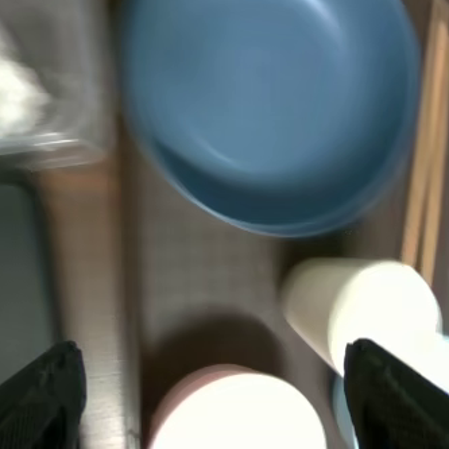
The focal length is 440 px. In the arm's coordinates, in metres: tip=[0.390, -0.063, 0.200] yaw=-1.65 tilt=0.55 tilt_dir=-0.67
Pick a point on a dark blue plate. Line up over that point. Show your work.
Dark blue plate: at (271, 53)
Spot straight below the gripper: (107, 256)
Error right in the picture ≈ 0.113 m
Error up in the picture ≈ 0.145 m
Picture right, in the arm's axes = (cos(yaw), sin(yaw)) = (cos(-1.65), sin(-1.65)) = (-0.079, -0.997)
Picture up, in the arm's axes = (-sin(yaw), cos(yaw)) = (0.997, -0.079)
Move = error right · picture right + error up · picture up = 0.113 · (-0.079, -0.997) + 0.145 · (0.997, -0.079) = (0.136, -0.124) m
Target = tip + move = (0.390, -0.063) + (0.136, -0.124) = (0.526, -0.187) m
Distance to move = √(0.136² + (-0.124)²) = 0.184 m
Lined up already (within 0.02 m)? 0.184 ≥ 0.02, so no
